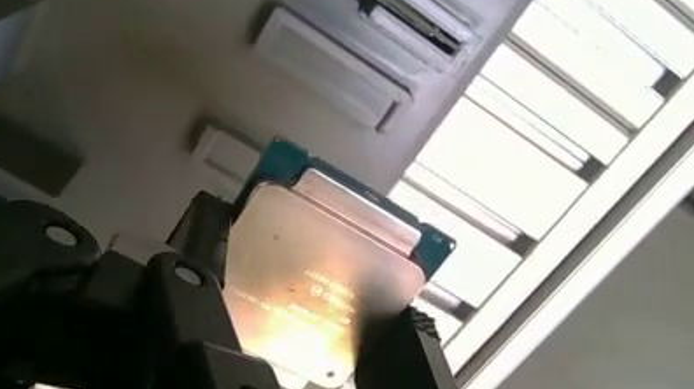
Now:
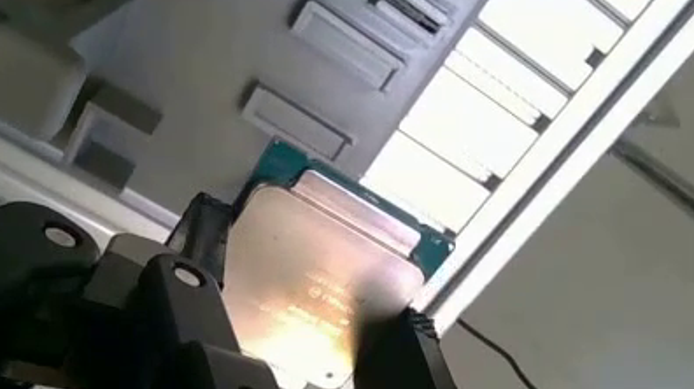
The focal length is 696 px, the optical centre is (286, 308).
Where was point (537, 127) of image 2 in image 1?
[585, 173]
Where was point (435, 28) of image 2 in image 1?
[454, 47]
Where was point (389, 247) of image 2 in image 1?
moved
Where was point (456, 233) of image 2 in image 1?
[475, 308]
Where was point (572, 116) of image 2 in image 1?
[633, 160]
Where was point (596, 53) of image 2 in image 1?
[670, 77]
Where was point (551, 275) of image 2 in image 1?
hidden
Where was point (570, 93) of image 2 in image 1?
[632, 132]
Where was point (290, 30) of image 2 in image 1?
[251, 48]
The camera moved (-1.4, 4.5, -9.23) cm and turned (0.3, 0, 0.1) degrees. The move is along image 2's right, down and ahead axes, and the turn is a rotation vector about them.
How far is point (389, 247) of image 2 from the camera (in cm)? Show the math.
Same point in image 1: it moved, so can't triangulate
Estimated depth ≈ 14.1 cm
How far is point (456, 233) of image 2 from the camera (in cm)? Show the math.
Same point in image 1: (475, 308)
Lens distortion: small
Without the rotation = (475, 308) rotated by (-0.3, 0, -0.1) degrees = (475, 311)
Parallax in y = 311 - 233 = 78 px
Pixels from centre = 311 - 308 = 3 px
Depth = (focal length * move down - pixels from centre * move ahead) / parallax = (696 * 4.5 - 3 * (-9.23)) / 78 = (3132 - (-27.69)) / 78 = 3159.69 / 78 = 40.5 cm
